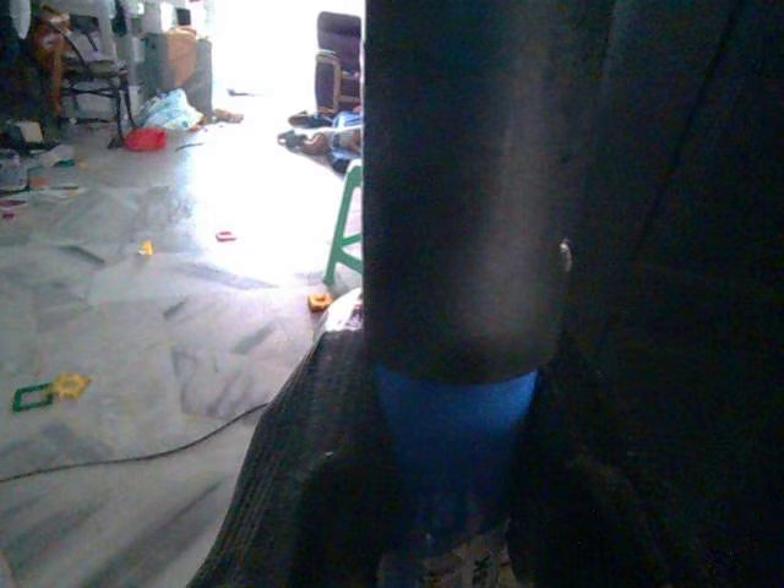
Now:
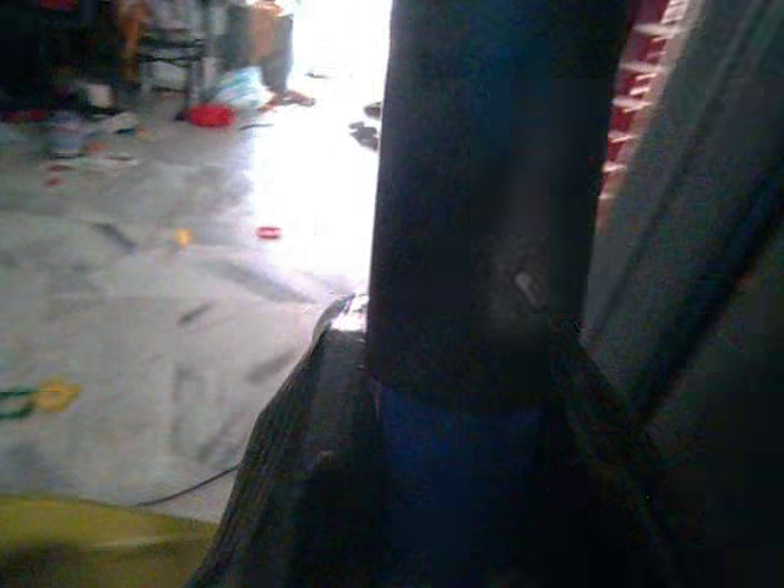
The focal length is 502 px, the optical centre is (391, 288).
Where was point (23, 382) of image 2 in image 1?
[39, 379]
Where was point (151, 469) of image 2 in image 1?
[171, 427]
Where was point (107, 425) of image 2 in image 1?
[123, 401]
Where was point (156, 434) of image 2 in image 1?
[167, 402]
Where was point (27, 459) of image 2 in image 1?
[63, 434]
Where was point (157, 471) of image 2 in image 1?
[176, 427]
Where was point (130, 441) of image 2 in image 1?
[147, 410]
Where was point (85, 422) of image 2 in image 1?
[103, 401]
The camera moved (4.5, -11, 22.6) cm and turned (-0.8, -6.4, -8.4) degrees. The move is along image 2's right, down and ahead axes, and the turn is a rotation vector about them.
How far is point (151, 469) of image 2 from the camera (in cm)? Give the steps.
In image 1: (171, 427)
Lens distortion: small
Corrected for the turn = (171, 427) rotated by (0.8, 6.4, 8.4) degrees = (219, 386)
Disparity in y = 386 - 469 = -83 px
Pixels from centre = 386 - 288 = 98 px
Depth = (focal length * move down - pixels from centre * move ahead) / disparity = (502 * (-11) - 98 * 22.6) / (-83) = (-5522 - 2214.8) / (-83) = -7736.8 / (-83) = 93.2 cm
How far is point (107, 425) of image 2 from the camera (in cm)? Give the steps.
In image 1: (123, 401)
Lens distortion: small
Corrected for the turn = (123, 401) rotated by (0.8, 6.4, 8.4) degrees = (180, 354)
Disparity in x = 180 - 107 = 73 px
Pixels from centre = 180 - 391 = -211 px
Depth = (focal length * move right - pixels from centre * move ahead) / disparity = (502 * 4.5 - (-211) * 22.6) / 73 = (2259 - (-4768.6)) / 73 = 7027.6 / 73 = 96.3 cm
